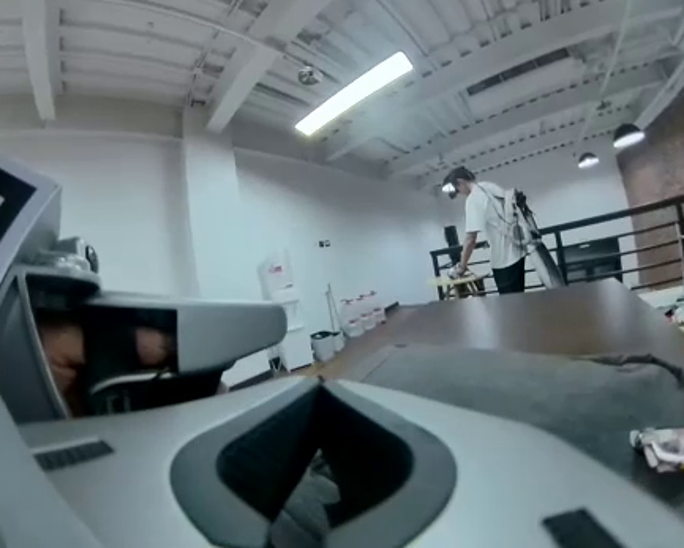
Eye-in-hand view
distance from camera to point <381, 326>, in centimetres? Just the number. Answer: 387.7
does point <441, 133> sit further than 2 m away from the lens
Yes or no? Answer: Yes.
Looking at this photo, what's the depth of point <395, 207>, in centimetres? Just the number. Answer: 517.8
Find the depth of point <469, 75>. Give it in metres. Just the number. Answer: 2.067
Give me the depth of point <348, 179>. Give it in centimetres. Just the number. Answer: 414.2
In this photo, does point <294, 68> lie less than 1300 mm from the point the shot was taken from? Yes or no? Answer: No.
